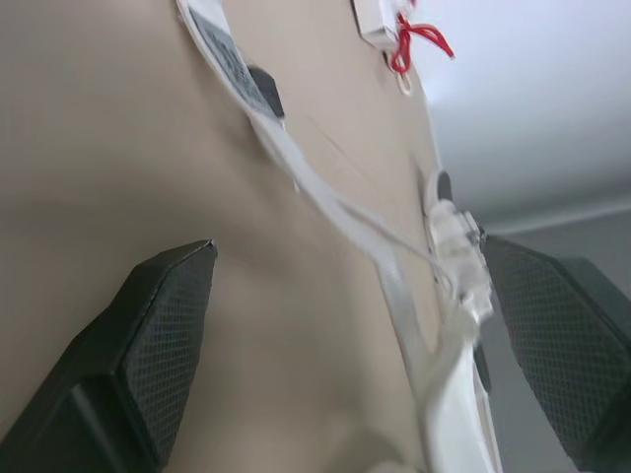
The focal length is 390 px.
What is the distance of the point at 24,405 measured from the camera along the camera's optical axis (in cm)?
6.4

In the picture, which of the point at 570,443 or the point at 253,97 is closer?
the point at 570,443

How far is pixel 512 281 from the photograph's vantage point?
87 mm

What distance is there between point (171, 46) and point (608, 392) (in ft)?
0.43

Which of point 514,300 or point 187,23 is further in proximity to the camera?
point 187,23

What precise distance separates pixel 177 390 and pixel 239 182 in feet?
0.23

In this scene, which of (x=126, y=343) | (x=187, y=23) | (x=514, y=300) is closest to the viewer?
(x=126, y=343)

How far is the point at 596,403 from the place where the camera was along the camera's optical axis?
6.2cm

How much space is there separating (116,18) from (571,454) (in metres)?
0.14

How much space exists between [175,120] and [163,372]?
7.1 cm

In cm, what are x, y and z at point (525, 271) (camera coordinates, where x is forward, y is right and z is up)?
(8.1, 4.4, -0.8)

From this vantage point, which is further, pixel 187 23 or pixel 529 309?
pixel 187 23

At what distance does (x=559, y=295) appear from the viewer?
7.0 centimetres

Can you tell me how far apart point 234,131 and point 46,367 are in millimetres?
88

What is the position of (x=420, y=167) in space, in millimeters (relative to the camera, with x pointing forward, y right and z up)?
(500, 133, 85)

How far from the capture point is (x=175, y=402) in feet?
0.23

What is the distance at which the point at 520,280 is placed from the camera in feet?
0.27

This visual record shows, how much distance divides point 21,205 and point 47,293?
1.6 centimetres

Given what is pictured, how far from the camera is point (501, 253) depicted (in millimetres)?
93

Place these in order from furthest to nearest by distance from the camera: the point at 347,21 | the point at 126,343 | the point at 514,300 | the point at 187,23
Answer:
1. the point at 347,21
2. the point at 187,23
3. the point at 514,300
4. the point at 126,343

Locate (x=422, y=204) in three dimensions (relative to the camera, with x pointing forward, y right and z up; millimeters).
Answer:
(457, 123, 34)

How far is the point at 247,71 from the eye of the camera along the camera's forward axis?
5.42 inches

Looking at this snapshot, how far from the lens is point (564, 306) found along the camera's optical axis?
6.9 cm
